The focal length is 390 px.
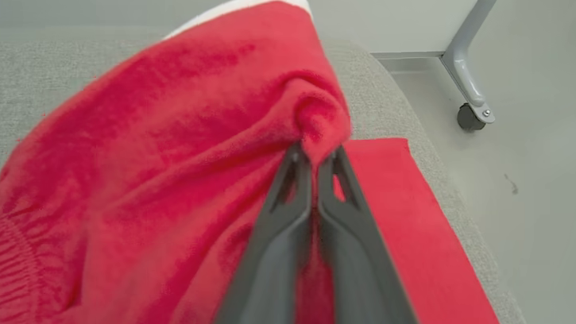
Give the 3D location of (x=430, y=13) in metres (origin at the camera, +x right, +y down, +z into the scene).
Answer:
(0.287, -0.299, 0.754)

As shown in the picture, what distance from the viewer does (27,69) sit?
27.0 cm

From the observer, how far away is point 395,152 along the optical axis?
269 millimetres

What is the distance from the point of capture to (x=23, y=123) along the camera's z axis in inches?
9.59

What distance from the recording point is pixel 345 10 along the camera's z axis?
69.1cm

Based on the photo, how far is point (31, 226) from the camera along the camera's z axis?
174 mm

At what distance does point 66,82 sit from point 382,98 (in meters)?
0.241

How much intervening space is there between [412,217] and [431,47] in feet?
2.344

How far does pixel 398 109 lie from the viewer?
0.327 meters

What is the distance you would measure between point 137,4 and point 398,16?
477 mm

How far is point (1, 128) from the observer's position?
9.40 inches

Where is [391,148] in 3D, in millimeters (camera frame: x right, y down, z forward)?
(72, -10, 270)

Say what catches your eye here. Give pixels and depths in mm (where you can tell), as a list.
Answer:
- wheeled frame leg [469,107]: 852 mm
- garment [148,154]

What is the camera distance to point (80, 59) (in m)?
0.286
